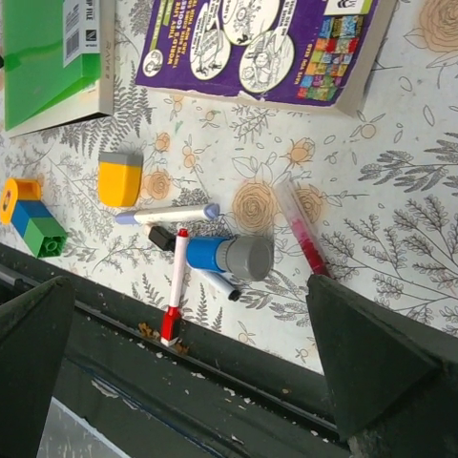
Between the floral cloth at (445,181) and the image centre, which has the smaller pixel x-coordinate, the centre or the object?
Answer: the centre
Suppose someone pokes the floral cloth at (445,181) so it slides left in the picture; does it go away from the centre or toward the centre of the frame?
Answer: toward the centre
